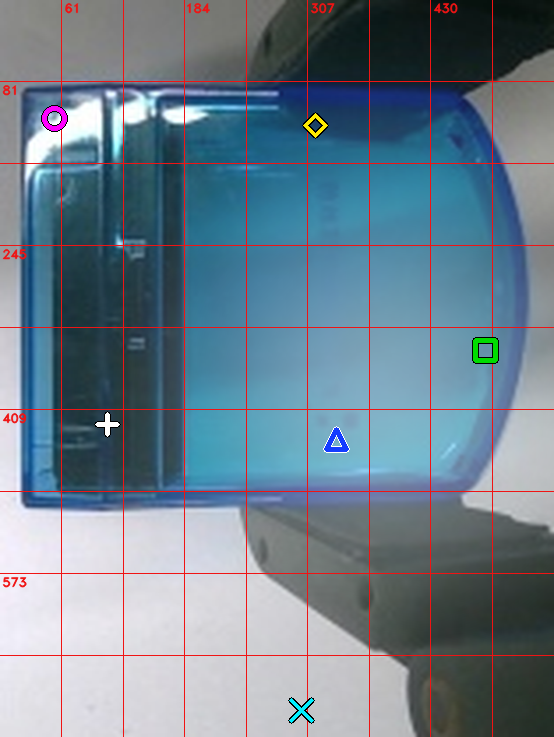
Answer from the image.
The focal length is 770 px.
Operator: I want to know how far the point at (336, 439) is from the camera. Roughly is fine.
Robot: 9 cm.
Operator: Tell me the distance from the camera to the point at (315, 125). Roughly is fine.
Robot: 9 cm.
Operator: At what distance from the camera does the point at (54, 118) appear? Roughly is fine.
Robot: 9 cm.
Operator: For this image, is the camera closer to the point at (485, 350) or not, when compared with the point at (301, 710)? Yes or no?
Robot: Yes.
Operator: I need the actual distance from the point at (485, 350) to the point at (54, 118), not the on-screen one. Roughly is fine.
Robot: 6 cm.
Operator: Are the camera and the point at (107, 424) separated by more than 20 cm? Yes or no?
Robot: No.
